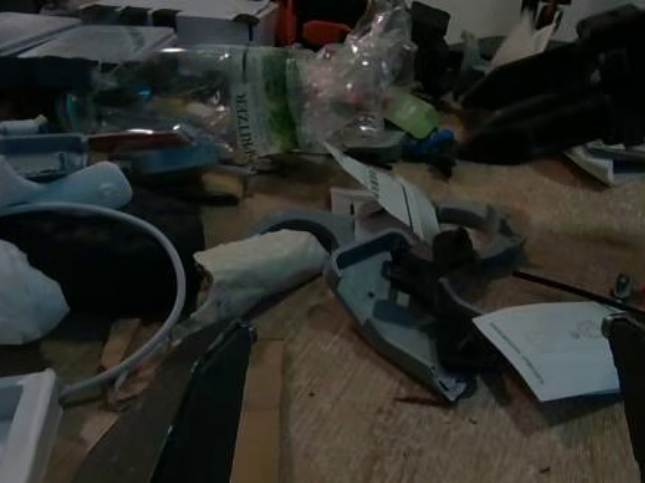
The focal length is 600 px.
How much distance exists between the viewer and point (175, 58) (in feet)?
1.369

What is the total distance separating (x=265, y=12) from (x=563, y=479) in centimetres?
55.8

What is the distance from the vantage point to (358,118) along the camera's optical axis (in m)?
0.414

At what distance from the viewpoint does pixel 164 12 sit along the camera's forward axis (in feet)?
2.078

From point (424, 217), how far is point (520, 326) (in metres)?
0.104

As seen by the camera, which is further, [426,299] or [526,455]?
[426,299]

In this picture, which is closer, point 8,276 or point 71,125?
point 8,276

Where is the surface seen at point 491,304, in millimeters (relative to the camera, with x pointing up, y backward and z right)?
(-31, -290, 84)

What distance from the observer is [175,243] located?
283mm

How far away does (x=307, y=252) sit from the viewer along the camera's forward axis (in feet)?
1.014

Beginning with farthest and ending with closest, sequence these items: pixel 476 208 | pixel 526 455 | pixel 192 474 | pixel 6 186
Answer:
pixel 476 208 → pixel 6 186 → pixel 526 455 → pixel 192 474

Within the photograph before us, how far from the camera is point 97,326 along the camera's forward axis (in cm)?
27.6

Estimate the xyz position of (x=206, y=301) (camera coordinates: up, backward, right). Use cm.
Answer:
(-2.5, -26.0, -4.8)

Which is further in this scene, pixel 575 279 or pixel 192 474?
pixel 575 279

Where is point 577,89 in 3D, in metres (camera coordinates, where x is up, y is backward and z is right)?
(0.076, -0.287, 0.126)

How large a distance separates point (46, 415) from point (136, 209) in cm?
11.7

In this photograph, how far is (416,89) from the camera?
0.538m

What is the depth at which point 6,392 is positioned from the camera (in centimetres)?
21.6

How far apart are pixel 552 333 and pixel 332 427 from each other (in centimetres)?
10.6

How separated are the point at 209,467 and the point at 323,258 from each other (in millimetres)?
234

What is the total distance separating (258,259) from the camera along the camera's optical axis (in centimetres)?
28.5

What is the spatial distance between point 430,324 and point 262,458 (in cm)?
9.8

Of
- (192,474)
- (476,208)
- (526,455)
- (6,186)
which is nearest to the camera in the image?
(192,474)
